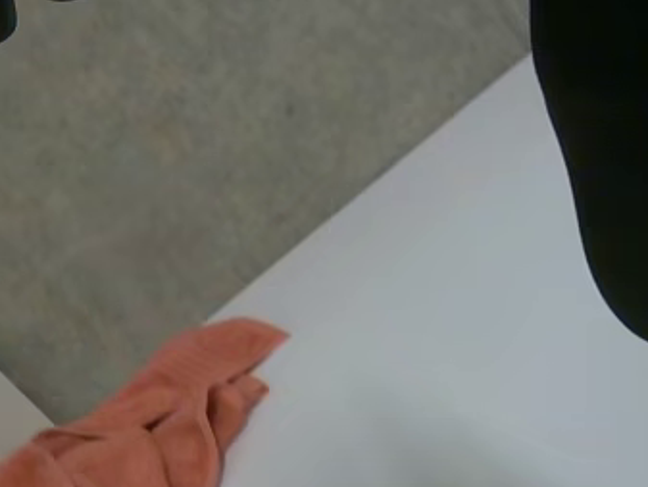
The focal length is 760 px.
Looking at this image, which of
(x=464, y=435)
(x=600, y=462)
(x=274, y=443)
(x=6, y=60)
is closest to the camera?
(x=600, y=462)

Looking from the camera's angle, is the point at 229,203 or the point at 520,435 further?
the point at 229,203

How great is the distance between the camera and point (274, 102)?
671 millimetres

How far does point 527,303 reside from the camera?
1.261ft

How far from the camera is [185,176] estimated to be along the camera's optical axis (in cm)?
66.9

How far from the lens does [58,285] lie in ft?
2.187

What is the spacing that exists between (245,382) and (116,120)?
11.00 inches

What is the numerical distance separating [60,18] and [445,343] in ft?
1.405

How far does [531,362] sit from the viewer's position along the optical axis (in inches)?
13.59

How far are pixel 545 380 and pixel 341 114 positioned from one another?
40.3cm

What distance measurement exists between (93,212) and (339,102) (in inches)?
9.47

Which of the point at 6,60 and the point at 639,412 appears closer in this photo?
the point at 639,412

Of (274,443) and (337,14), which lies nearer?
(274,443)

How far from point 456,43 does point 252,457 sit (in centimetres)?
43.1

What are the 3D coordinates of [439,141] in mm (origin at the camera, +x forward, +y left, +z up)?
(675, -97, 88)

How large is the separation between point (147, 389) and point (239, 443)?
0.449 feet

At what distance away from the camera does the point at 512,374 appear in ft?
1.140

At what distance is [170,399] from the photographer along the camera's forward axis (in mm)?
510

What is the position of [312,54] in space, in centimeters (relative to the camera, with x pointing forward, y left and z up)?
(66.9, 1.2, 16.4)

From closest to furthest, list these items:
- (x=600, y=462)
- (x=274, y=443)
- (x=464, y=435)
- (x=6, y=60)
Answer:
1. (x=600, y=462)
2. (x=464, y=435)
3. (x=274, y=443)
4. (x=6, y=60)

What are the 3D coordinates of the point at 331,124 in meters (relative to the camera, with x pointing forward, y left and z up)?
(0.687, -0.005, 0.106)

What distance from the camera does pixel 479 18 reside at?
694 mm

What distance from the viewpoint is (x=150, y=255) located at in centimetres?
67.9
